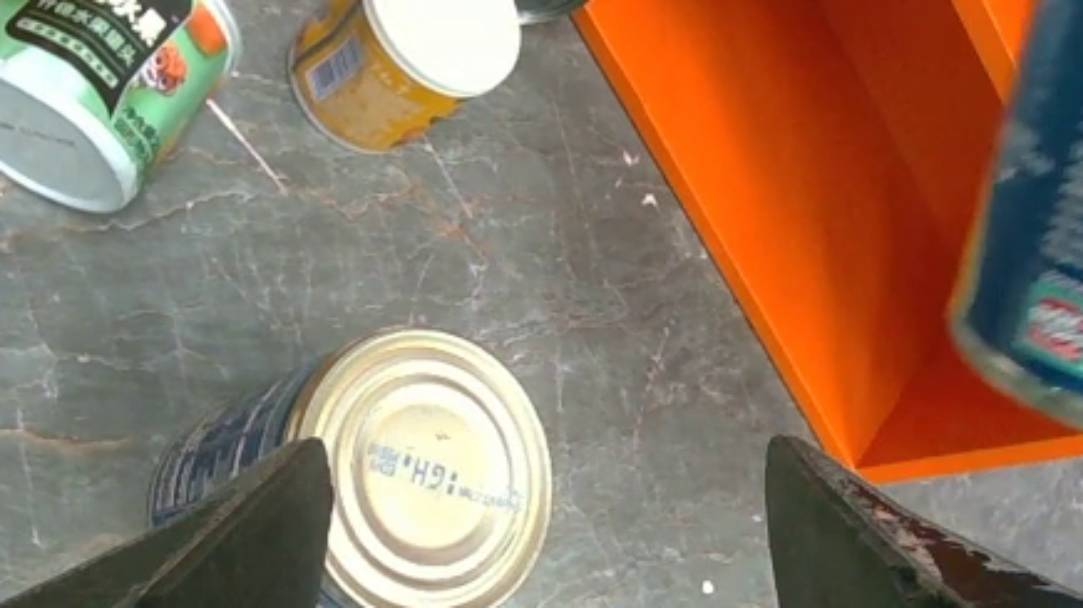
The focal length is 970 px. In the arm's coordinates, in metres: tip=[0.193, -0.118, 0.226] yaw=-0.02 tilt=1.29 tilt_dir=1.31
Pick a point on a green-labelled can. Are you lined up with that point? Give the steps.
Green-labelled can: pixel (83, 60)
Where the gripper would land if it went straight down: (115, 566)
Gap right in the image ≈ -0.047 m
Gap up in the image ≈ 0.134 m
Image right, in the arm's axes = (cos(yaw), sin(yaw)) = (cos(-0.02), sin(-0.02)) = (1.000, -0.020)
Image up, in the arm's axes = (-sin(yaw), cos(yaw)) = (0.020, 1.000)
Move = gap right * image right + gap up * image up = -0.047 * (1.000, -0.020) + 0.134 * (0.020, 1.000) = (-0.044, 0.135) m
Goal = tip + move = (0.193, -0.118) + (-0.044, 0.135) = (0.149, 0.017) m
Length of the move = sqrt((-0.044)^2 + 0.135^2) = 0.142 m
Lined up (within 0.02 m)? 0.142 >= 0.02, so no
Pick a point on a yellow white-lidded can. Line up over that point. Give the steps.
Yellow white-lidded can: pixel (408, 35)
Where the gripper would land if it went straight down: (115, 566)
Gap right in the image ≈ 0.054 m
Gap up in the image ≈ 0.182 m
Image right, in the arm's axes = (cos(yaw), sin(yaw)) = (cos(-0.02), sin(-0.02)) = (1.000, -0.020)
Image up, in the arm's axes = (-sin(yaw), cos(yaw)) = (0.020, 1.000)
Move = gap right * image right + gap up * image up = 0.054 * (1.000, -0.020) + 0.182 * (0.020, 1.000) = (0.058, 0.181) m
Goal = tip + move = (0.193, -0.118) + (0.058, 0.181) = (0.251, 0.063) m
Length of the move = sqrt(0.058^2 + 0.181^2) = 0.190 m
Lined up already (within 0.02 m)? 0.190 >= 0.02, so no
